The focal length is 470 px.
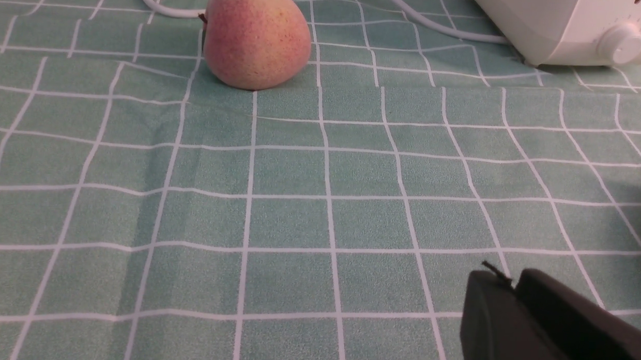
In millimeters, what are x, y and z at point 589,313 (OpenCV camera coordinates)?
(54, 27, 94)

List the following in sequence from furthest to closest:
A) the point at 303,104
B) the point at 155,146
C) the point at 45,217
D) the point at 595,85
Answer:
the point at 595,85
the point at 303,104
the point at 155,146
the point at 45,217

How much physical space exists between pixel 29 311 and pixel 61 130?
0.121 meters

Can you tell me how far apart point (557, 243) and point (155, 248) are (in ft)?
0.724

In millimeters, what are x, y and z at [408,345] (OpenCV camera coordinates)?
(40, 75, 209)

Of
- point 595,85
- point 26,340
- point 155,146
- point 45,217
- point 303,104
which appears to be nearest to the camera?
point 26,340

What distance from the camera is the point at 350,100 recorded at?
33.9cm

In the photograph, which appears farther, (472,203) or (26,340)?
(472,203)

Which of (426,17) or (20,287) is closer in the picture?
(20,287)

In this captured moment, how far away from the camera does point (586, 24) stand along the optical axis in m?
0.357

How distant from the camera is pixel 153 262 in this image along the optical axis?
21.9 cm

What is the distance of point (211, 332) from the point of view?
0.650ft

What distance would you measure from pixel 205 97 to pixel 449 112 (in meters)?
0.176

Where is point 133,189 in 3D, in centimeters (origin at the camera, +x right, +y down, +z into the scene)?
(-10.0, 0.5, 25.2)

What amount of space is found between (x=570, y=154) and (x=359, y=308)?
0.215 m

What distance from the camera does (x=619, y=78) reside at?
1.422 feet

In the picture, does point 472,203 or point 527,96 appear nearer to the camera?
point 472,203

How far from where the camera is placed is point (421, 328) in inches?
8.49

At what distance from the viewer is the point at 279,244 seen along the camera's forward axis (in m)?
0.237

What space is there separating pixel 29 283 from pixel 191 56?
206mm

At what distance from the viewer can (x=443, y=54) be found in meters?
0.414

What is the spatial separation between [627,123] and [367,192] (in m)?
0.252

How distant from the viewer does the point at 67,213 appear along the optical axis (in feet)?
0.766
